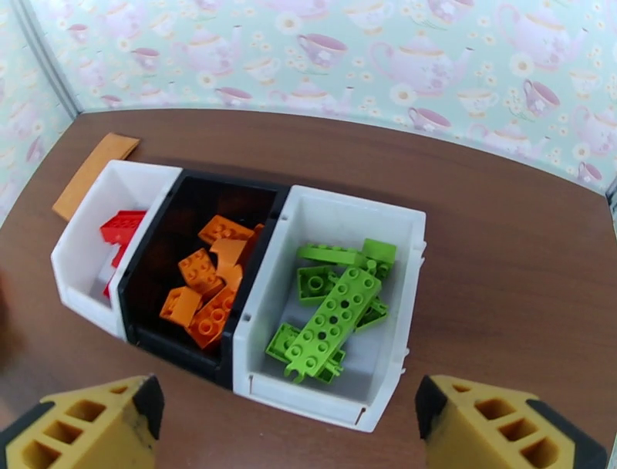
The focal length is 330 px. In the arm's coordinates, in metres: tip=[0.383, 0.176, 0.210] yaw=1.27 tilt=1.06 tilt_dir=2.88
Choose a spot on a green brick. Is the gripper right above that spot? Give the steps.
Green brick: at (288, 332)
Where the gripper would land: (317, 414)
Error right in the picture ≈ -0.024 m
Error up in the picture ≈ 0.075 m
Picture right, in the arm's axes = (cos(yaw), sin(yaw)) = (cos(1.27), sin(1.27)) = (0.296, 0.955)
Picture up, in the arm's axes = (-sin(yaw), cos(yaw)) = (-0.955, 0.296)
Move = error right × picture right + error up × picture up = -0.024 × (0.296, 0.955) + 0.075 × (-0.955, 0.296) = (-0.079, -0.001) m
Target = tip + move = (0.383, 0.176) + (-0.079, -0.001) = (0.304, 0.175) m
Length of the move = √((-0.079)² + (-0.001)²) = 0.079 m
Lined up (within 0.02 m)? 0.079 ≥ 0.02, so no
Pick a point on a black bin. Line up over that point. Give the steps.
Black bin: at (200, 196)
Where the gripper would land: (317, 414)
Error right in the picture ≈ -0.116 m
Error up in the picture ≈ 0.211 m
Picture right, in the arm's axes = (cos(yaw), sin(yaw)) = (cos(1.27), sin(1.27)) = (0.296, 0.955)
Picture up, in the arm's axes = (-sin(yaw), cos(yaw)) = (-0.955, 0.296)
Move = error right × picture right + error up × picture up = -0.116 × (0.296, 0.955) + 0.211 × (-0.955, 0.296) = (-0.236, -0.048) m
Target = tip + move = (0.383, 0.176) + (-0.236, -0.048) = (0.147, 0.128) m
Length of the move = √((-0.236)² + (-0.048)²) = 0.241 m
Already lined up (within 0.02 m)? 0.241 ≥ 0.02, so no
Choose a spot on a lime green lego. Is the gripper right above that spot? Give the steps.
Lime green lego: at (332, 323)
Where the gripper would land: (317, 414)
Error right in the picture ≈ 0.014 m
Error up in the picture ≈ 0.076 m
Picture right, in the arm's axes = (cos(yaw), sin(yaw)) = (cos(1.27), sin(1.27)) = (0.296, 0.955)
Picture up, in the arm's axes = (-sin(yaw), cos(yaw)) = (-0.955, 0.296)
Move = error right × picture right + error up × picture up = 0.014 × (0.296, 0.955) + 0.076 × (-0.955, 0.296) = (-0.068, 0.036) m
Target = tip + move = (0.383, 0.176) + (-0.068, 0.036) = (0.315, 0.212) m
Length of the move = √((-0.068)² + 0.036²) = 0.077 m
Lined up (within 0.02 m)? 0.077 ≥ 0.02, so no
